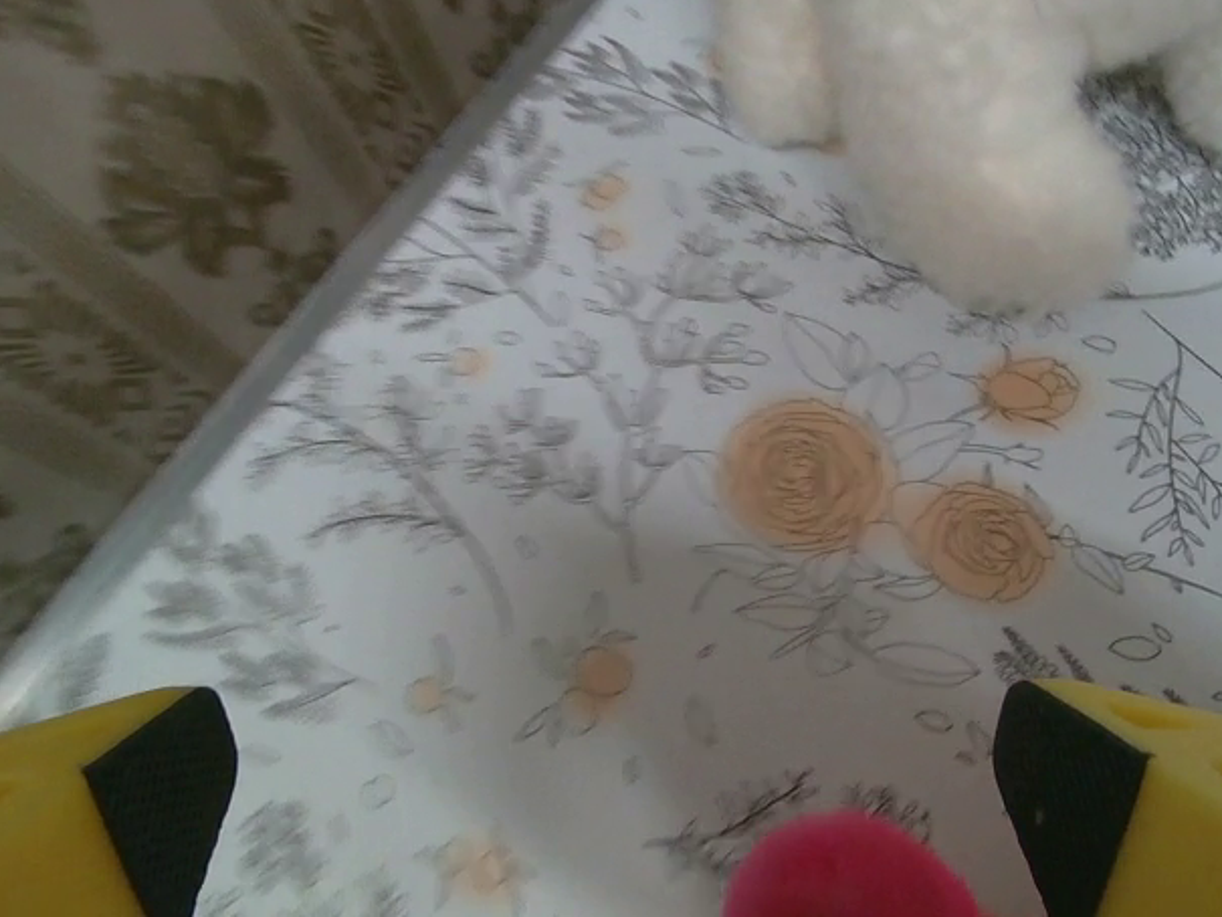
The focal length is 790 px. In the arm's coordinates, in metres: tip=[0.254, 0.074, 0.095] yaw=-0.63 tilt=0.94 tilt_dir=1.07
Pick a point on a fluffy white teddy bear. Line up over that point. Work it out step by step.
Fluffy white teddy bear: at (946, 59)
Spot straight below the gripper: (682, 772)
Error right in the picture ≈ 0.066 m
Error up in the picture ≈ 0.121 m
Picture right, in the arm's axes = (cos(yaw), sin(yaw)) = (cos(-0.63), sin(-0.63)) = (0.808, -0.589)
Picture up, in the arm's axes = (-sin(yaw), cos(yaw)) = (0.589, 0.808)
Move = error right * picture right + error up * picture up = 0.066 * (0.808, -0.589) + 0.121 * (0.589, 0.808) = (0.125, 0.059) m
Goal = tip + move = (0.254, 0.074) + (0.125, 0.059) = (0.379, 0.133) m
Distance to move = sqrt(0.125^2 + 0.059^2) = 0.138 m
Lined up before the move (within 0.02 m)? 0.138 >= 0.02, so no
